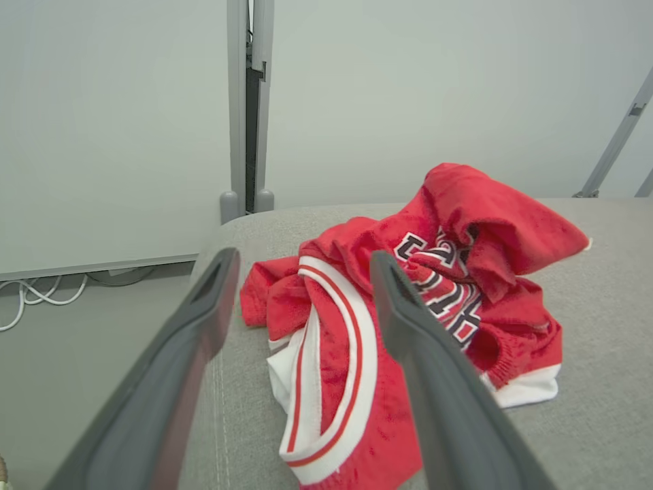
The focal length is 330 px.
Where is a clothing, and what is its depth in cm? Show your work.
Position in the image: (351, 320)
Edges: (278, 401), (587, 237)
Apparent size = √((587 − 278)² + (401 − 237)²) = 350 px
True size ≈ 23.1 cm
Distance = focal length × true size ÷ apparent size = 330 × 23.1 ÷ 350 = 21.8 cm
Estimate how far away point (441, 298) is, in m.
0.204
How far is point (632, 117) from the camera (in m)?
0.887
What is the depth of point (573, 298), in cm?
32.6
